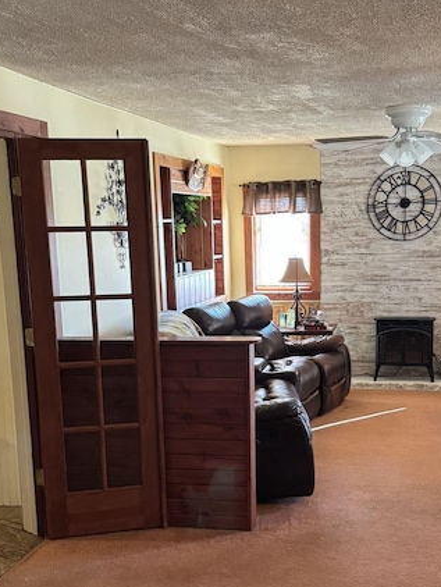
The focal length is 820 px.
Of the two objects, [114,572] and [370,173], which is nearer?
[114,572]

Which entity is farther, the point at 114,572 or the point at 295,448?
the point at 295,448

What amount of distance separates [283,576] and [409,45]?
2524 millimetres

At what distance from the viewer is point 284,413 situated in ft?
15.6

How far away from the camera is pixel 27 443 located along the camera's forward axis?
4.37 meters

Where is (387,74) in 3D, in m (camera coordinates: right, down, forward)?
(0.91, -1.18, 4.56)

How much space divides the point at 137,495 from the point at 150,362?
0.75 meters

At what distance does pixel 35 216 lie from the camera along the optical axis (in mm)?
4184

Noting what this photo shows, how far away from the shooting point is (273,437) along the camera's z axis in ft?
15.6

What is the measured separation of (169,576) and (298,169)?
5.89m

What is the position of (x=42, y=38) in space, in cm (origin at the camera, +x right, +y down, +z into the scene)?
(-74, -106, 360)

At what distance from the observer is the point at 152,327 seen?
4.37 metres

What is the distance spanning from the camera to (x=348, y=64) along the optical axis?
426cm

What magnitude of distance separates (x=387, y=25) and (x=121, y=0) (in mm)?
1098

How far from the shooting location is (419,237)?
8612 mm

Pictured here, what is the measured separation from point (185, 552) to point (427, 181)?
5601 millimetres

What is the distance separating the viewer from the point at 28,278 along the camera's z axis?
13.9ft

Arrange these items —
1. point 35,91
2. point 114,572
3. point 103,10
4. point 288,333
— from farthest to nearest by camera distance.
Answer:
point 288,333
point 35,91
point 114,572
point 103,10

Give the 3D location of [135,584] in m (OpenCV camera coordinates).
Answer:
(-0.40, 1.37, 3.76)

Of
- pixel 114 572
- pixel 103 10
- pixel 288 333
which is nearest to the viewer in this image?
pixel 103 10

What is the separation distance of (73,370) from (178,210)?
362 centimetres

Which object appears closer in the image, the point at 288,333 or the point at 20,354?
the point at 20,354

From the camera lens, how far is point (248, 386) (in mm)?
4380
